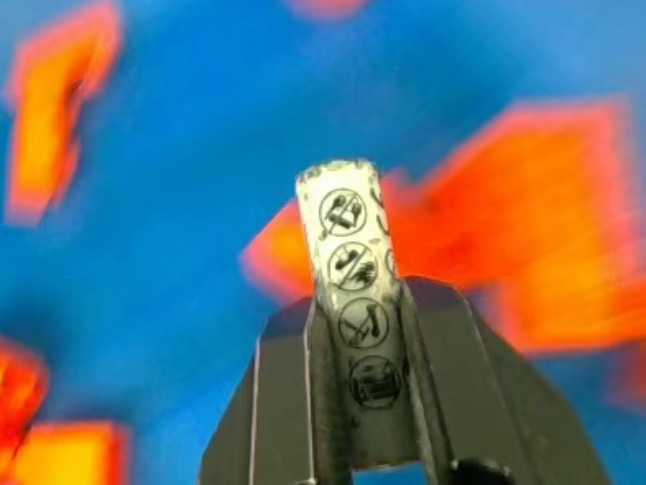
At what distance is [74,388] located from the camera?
15.5 cm

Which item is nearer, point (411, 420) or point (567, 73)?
point (411, 420)

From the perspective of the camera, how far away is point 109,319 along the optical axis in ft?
0.535

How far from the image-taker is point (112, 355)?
15.9 centimetres

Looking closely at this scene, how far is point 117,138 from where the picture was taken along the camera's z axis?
0.183 m

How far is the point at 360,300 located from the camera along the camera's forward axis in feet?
0.312

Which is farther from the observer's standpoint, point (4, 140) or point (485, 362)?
point (4, 140)

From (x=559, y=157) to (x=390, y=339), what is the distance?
0.089m

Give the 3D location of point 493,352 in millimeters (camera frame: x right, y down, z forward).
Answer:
(19, 13, 75)

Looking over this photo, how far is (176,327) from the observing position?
0.537 feet

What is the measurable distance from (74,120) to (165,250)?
4.9 cm

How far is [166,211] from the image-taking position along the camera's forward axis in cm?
17.6

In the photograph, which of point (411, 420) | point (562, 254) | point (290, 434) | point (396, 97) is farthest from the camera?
point (396, 97)

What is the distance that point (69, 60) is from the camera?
7.24 inches

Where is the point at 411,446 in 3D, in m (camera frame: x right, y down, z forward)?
(0.012, 0.028, 0.089)

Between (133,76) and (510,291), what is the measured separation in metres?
0.122

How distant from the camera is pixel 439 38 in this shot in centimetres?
20.0

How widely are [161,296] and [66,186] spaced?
1.68 inches

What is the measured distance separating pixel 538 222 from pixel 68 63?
13.5 cm

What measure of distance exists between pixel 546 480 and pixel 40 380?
129 millimetres

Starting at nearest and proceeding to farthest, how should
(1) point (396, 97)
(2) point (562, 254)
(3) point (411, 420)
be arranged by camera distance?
1. (3) point (411, 420)
2. (2) point (562, 254)
3. (1) point (396, 97)

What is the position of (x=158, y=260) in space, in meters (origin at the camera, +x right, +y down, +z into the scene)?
(-0.044, 0.005, 0.171)
